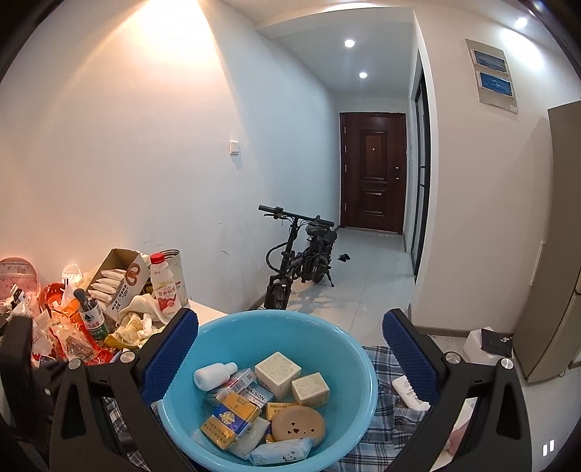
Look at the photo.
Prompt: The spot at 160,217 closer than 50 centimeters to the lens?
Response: no

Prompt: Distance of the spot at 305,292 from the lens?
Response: 205 centimeters

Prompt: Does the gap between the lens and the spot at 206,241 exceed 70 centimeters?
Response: yes

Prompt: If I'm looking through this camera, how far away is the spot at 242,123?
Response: 134 centimeters

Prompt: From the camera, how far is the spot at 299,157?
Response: 219 centimeters

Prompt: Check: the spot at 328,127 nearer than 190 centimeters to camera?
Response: no

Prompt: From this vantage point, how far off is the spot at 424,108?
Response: 165 centimeters

